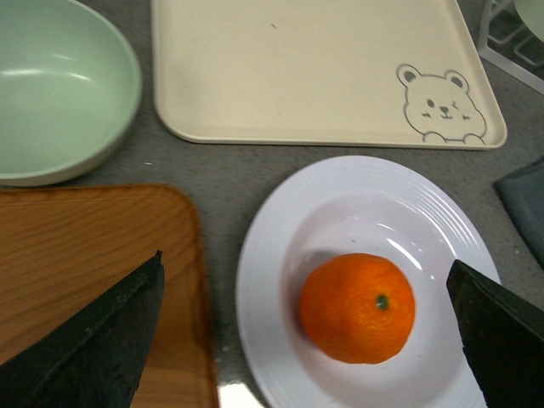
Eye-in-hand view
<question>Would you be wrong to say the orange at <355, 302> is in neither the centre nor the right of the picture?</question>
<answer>Yes.</answer>
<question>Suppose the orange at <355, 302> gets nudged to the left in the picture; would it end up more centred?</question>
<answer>Yes.</answer>
